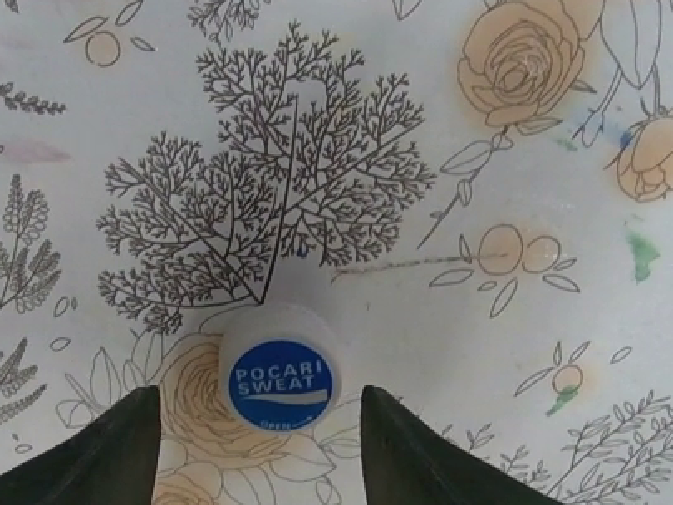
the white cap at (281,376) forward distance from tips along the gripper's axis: 0.6 centimeters
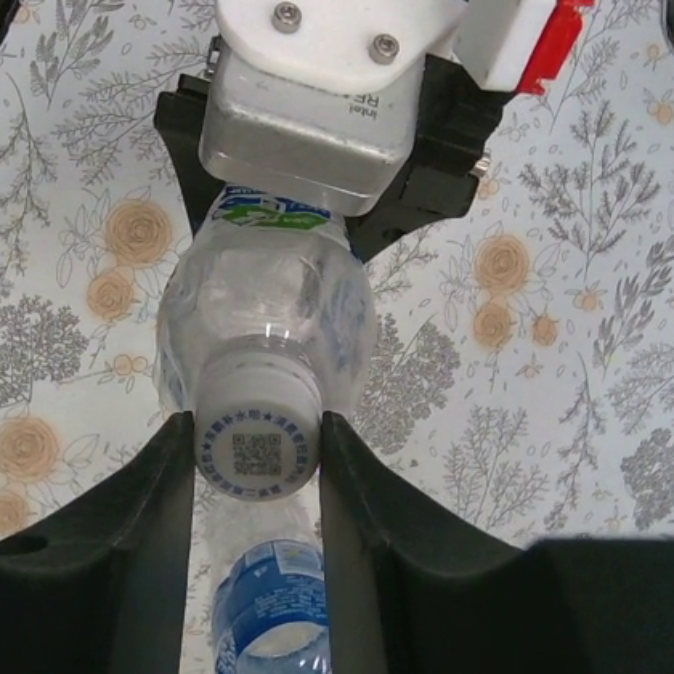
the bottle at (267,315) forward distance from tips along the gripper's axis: 2.7 centimeters
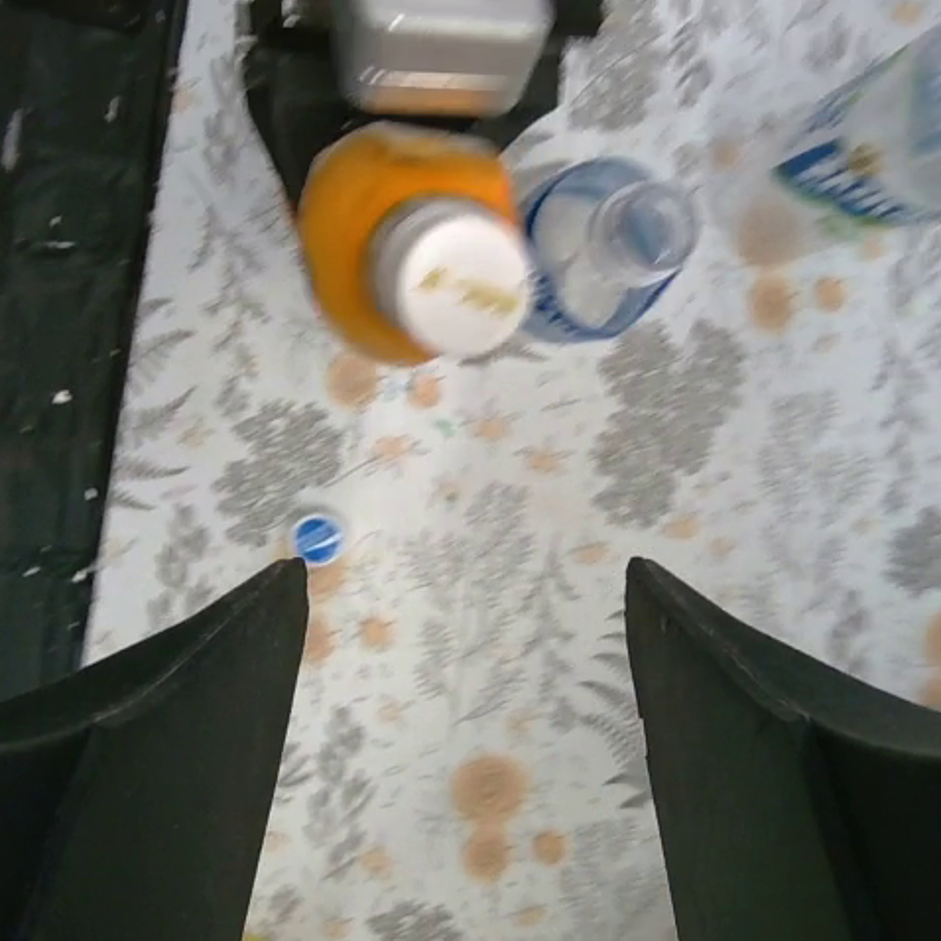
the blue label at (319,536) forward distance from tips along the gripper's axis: 16.0 centimeters
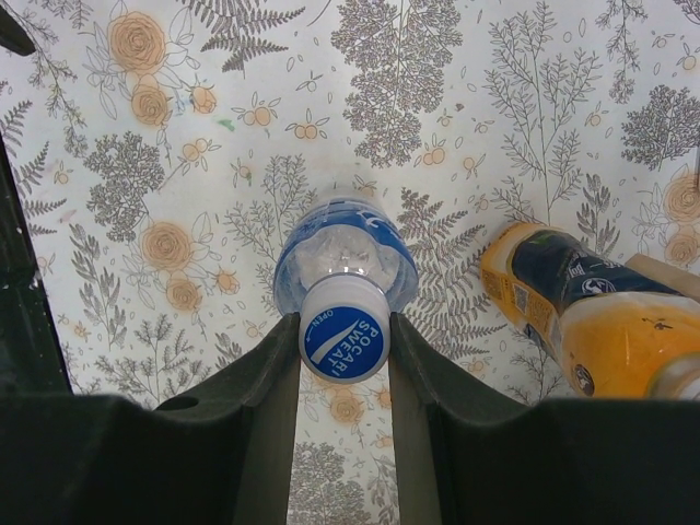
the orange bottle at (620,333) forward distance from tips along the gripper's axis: 1.2 centimeters
